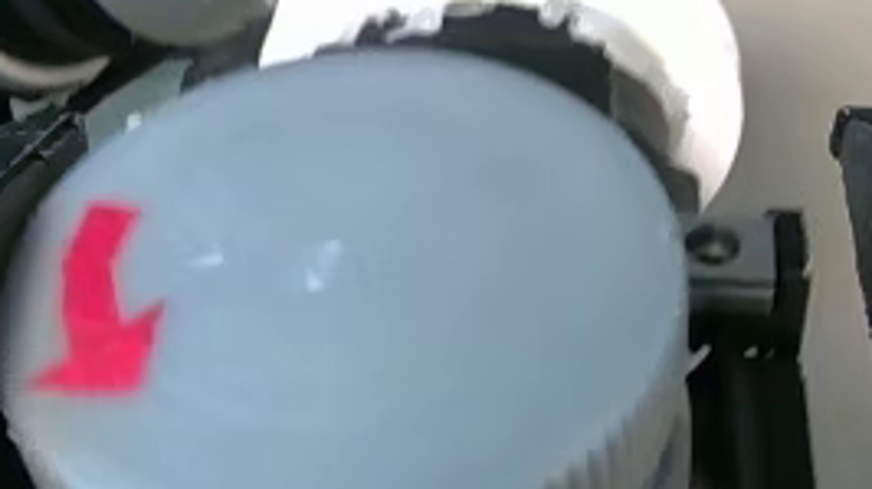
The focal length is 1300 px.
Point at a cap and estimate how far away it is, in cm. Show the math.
Position in the image: (349, 346)
Edge pixels: (7, 411), (682, 276)
Size in pixels = sqrt((682 - 7)^2 + (411 - 276)^2) = 688 px
True size ≈ 5.1 cm
Depth = focal length * true size / size in pixels = 1300 * 5.1 / 688 = 9.6 cm
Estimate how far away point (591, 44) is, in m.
0.179
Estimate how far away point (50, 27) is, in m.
0.299
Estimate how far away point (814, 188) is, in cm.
39.8
